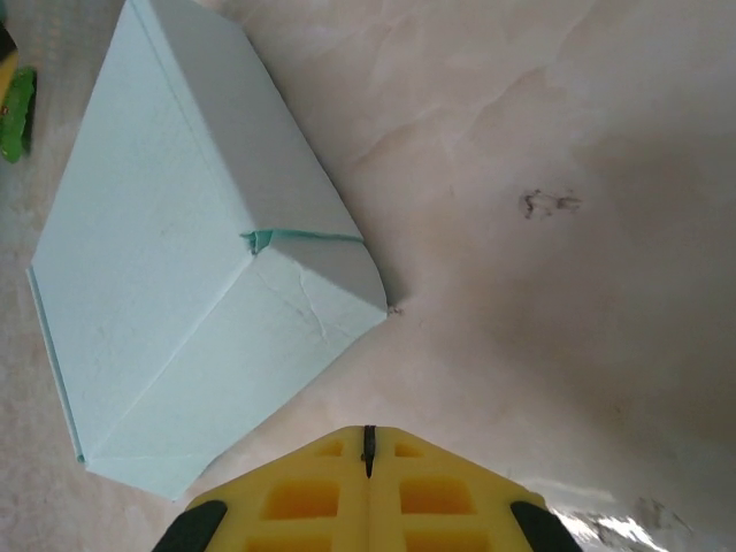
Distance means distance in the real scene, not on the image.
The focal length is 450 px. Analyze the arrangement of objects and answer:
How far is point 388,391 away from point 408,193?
0.192 feet

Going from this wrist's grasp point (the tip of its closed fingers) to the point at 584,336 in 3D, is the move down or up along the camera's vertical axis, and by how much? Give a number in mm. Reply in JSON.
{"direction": "up", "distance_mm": 23}

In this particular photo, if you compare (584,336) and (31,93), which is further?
(31,93)

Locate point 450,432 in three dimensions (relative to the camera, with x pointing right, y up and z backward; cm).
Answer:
(2.2, -4.1, -12.3)

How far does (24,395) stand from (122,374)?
0.298 metres

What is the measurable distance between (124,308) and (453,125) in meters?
0.120

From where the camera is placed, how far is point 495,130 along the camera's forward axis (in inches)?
4.40

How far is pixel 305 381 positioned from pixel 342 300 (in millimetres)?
42

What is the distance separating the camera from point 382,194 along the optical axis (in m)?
0.134

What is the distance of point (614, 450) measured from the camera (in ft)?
0.319

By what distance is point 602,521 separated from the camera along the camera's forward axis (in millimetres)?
99

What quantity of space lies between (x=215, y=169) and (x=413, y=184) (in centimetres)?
5.3

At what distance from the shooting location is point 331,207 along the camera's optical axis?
0.439ft

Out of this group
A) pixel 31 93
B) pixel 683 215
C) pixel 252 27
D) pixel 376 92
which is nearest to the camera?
pixel 683 215

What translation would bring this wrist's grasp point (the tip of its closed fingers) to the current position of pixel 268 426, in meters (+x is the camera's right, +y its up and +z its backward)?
(-0.039, -0.020, -0.079)

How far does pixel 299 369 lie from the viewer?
0.143 metres

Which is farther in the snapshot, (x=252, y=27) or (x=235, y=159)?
(x=252, y=27)

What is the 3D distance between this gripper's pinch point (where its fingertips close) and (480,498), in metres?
0.033

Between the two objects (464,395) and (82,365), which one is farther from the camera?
(82,365)

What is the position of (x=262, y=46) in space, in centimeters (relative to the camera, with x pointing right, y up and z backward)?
(-3.9, 8.6, -16.6)

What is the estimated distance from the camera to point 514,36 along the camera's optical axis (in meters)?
0.108

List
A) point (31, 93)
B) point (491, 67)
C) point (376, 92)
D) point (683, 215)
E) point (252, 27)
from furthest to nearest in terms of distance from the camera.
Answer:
point (31, 93) → point (252, 27) → point (376, 92) → point (491, 67) → point (683, 215)

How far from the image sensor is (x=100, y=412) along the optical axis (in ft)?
0.550

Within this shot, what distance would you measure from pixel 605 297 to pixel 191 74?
0.121 m

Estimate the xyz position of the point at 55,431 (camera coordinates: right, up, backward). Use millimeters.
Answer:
(-227, -110, -325)

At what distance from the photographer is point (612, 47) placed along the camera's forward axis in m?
0.095

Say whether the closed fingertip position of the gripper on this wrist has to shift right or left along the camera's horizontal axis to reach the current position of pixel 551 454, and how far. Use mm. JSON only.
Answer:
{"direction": "right", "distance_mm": 43}
